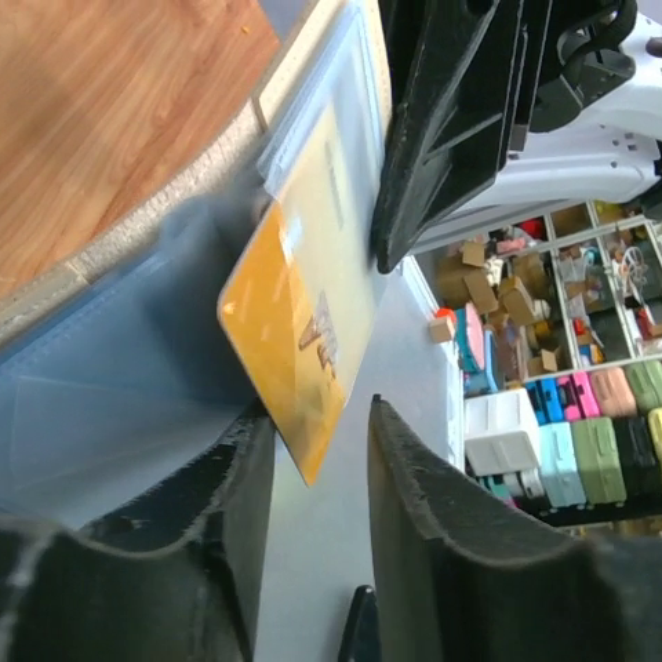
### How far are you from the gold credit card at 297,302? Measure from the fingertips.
About 3.4 centimetres

